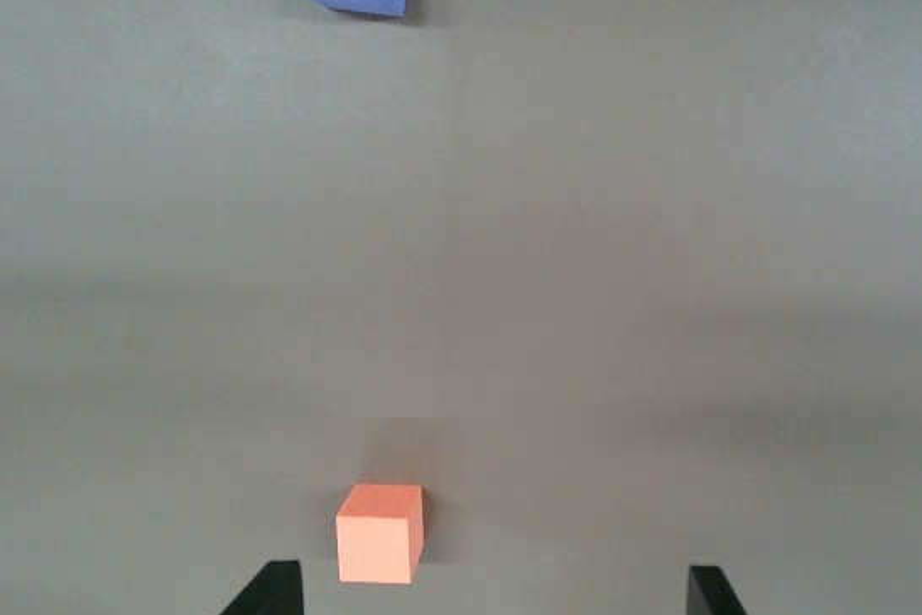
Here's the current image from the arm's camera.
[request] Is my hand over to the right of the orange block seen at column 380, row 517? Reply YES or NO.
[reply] YES.
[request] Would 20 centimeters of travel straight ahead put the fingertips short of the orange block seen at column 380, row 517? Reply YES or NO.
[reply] YES.
